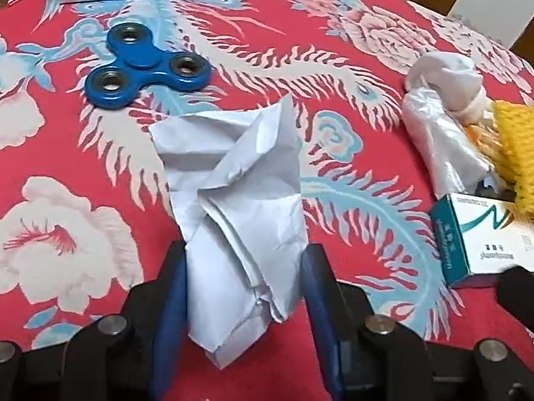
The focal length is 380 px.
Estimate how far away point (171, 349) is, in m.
0.081
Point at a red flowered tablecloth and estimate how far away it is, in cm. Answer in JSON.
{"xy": [57, 179], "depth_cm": 15.9}
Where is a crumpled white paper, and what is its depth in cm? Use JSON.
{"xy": [237, 205], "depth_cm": 11.6}
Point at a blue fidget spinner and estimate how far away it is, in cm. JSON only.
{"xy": [147, 68], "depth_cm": 20.2}
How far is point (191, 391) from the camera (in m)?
0.121
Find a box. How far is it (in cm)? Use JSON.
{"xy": [487, 241], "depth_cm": 17.5}
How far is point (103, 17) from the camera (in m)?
0.235
